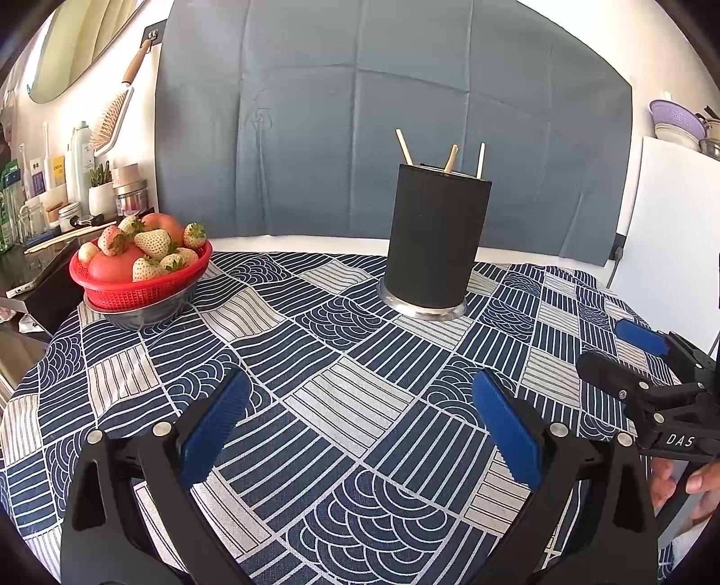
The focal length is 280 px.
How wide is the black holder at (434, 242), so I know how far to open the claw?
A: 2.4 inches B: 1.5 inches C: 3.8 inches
C
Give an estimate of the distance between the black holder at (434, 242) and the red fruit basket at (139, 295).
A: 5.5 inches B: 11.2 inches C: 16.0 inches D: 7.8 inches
B
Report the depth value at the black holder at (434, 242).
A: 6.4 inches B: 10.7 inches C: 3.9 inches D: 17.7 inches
B
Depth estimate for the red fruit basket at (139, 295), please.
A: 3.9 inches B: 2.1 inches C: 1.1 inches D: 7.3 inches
D
